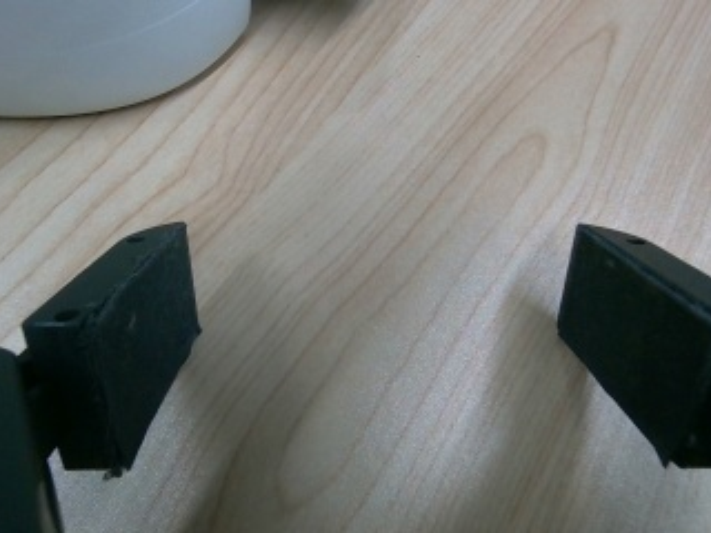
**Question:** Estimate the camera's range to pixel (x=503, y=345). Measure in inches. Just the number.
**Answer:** 4.0

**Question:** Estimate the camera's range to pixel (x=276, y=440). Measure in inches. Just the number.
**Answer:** 3.7

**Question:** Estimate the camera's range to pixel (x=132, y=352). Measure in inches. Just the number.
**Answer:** 2.8

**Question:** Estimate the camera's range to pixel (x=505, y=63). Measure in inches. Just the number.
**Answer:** 5.4

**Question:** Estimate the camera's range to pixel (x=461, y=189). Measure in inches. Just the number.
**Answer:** 4.7

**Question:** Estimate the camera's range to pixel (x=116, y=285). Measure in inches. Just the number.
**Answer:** 2.7

